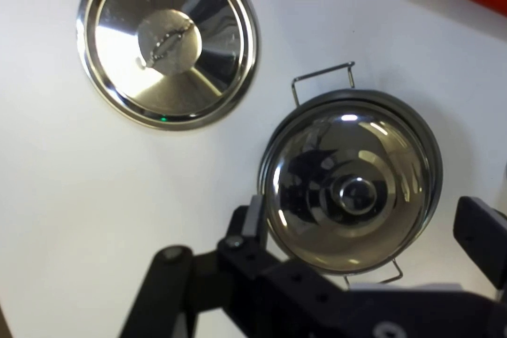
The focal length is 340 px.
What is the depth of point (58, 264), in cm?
23.1
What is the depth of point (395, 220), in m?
0.178
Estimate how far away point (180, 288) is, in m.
0.094
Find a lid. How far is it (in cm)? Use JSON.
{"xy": [168, 49], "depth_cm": 20.0}
